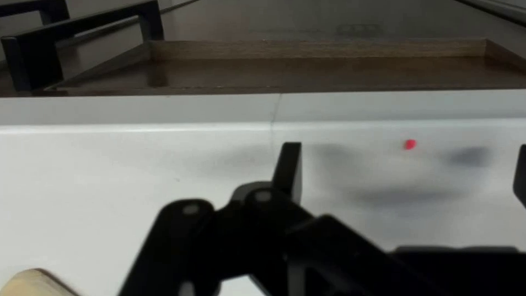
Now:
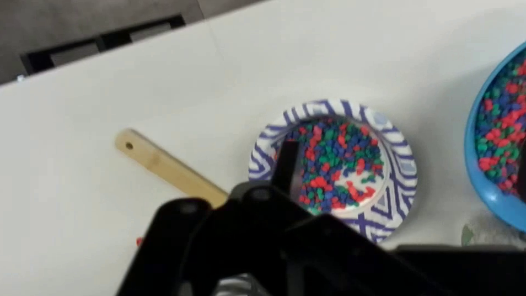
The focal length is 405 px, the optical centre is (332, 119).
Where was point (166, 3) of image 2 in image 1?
out of view
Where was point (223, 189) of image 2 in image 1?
out of view
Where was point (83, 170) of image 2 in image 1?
out of view
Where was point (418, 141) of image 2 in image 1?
out of view
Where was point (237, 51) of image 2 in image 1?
[315, 193]
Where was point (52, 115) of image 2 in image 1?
out of view
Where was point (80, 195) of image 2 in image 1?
out of view
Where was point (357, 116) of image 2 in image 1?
out of view
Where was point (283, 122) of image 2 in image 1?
out of view
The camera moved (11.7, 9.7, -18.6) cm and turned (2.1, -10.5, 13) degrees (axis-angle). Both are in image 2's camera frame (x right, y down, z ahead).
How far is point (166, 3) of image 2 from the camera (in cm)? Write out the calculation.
Match in image 1: out of view, so can't triangulate
Depth by eye ≈ 117.8 cm
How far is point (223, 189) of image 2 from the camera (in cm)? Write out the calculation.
Match in image 1: out of view, so can't triangulate
Depth by eye ≈ 41.2 cm
